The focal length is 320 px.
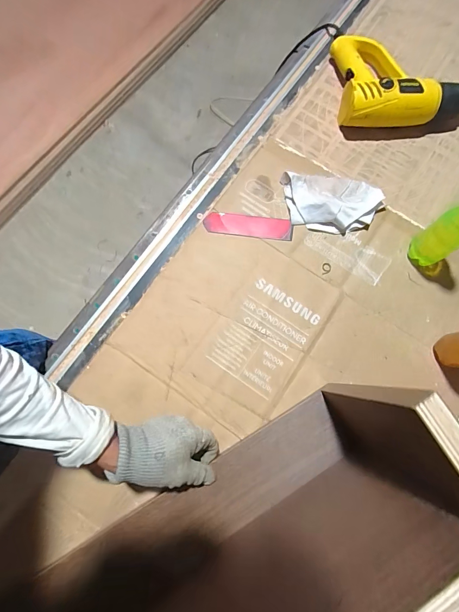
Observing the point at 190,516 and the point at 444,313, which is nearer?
the point at 190,516

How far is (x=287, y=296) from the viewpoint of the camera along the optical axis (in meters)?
0.523

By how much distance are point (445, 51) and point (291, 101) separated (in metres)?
0.346

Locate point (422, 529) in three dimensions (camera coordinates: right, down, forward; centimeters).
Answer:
(15.0, 17.2, 24.3)

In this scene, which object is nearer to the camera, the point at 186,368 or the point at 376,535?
the point at 376,535

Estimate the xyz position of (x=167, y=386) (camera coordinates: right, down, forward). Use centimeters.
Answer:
(-9.4, 12.3, 50.9)

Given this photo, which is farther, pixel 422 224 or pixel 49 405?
pixel 422 224

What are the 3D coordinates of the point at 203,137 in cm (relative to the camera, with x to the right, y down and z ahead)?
(-10.7, -73.9, 138.6)

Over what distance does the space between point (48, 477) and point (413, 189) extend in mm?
752

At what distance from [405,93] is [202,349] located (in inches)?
21.39

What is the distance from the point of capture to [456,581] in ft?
0.629

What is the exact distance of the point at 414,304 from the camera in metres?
0.512

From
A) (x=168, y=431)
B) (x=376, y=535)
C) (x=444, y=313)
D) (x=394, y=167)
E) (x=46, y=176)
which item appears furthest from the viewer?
(x=46, y=176)

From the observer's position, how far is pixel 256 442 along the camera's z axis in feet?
1.519

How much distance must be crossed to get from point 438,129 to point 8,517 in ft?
3.083

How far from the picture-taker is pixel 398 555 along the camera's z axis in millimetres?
238

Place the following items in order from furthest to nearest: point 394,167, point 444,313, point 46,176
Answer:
1. point 46,176
2. point 394,167
3. point 444,313

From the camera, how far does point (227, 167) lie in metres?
0.603

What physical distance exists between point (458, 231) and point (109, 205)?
125.4 cm

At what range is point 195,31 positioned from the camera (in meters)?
1.493

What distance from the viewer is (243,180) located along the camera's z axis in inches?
22.52

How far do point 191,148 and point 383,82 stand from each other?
1.034 m

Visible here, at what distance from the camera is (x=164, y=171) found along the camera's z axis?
1.334m
